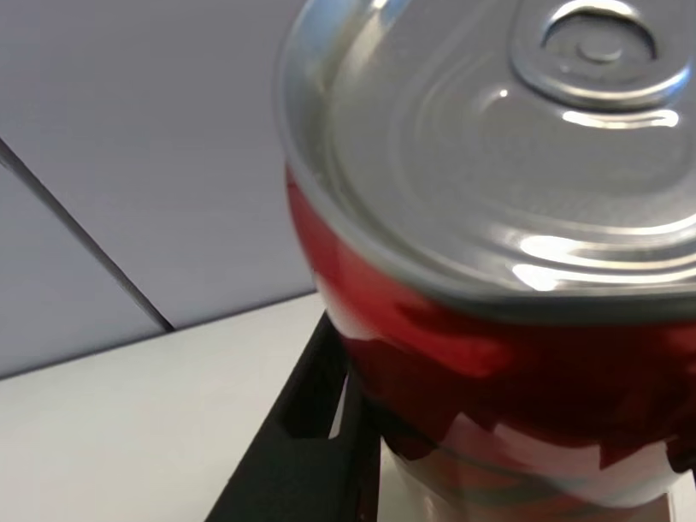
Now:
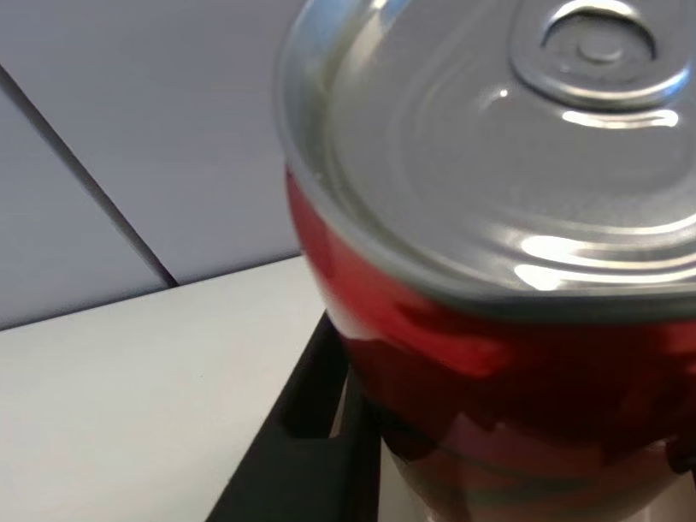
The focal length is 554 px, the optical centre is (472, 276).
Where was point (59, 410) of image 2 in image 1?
[64, 449]
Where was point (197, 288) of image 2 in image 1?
[194, 332]
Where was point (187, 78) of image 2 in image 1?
[180, 167]
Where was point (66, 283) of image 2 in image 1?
[69, 334]
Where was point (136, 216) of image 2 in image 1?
[134, 276]
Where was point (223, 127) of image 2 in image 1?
[211, 203]
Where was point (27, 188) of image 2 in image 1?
[39, 260]
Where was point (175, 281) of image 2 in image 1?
[172, 326]
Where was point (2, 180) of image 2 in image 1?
[17, 254]
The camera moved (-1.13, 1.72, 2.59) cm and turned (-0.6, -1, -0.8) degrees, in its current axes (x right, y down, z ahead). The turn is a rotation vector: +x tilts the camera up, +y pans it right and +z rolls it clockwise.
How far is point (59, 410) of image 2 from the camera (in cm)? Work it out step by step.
In image 1: (64, 449)
Lens distortion: small
Corrected for the turn = (64, 449) rotated by (0.6, 1, 0.8) degrees = (78, 435)
Parallax in y = 435 - 410 = 25 px
Pixels from centre = 435 - 276 = 159 px
Depth = (focal length · move down - pixels from centre · move ahead) / parallax = (554 · 1.72 - 159 · 2.59) / 25 = (952.88 - 411.81) / 25 = 541.07 / 25 = 21.6 cm
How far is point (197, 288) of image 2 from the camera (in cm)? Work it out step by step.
In image 1: (194, 332)
Lens distortion: small
Corrected for the turn = (194, 332) rotated by (0.6, 1, 0.8) degrees = (206, 322)
Parallax in y = 322 - 288 = 34 px
Pixels from centre = 322 - 276 = 46 px
Depth = (focal length · move down - pixels from centre · move ahead) / parallax = (554 · 1.72 - 46 · 2.59) / 34 = (952.88 - 119.14) / 34 = 833.74 / 34 = 24.5 cm
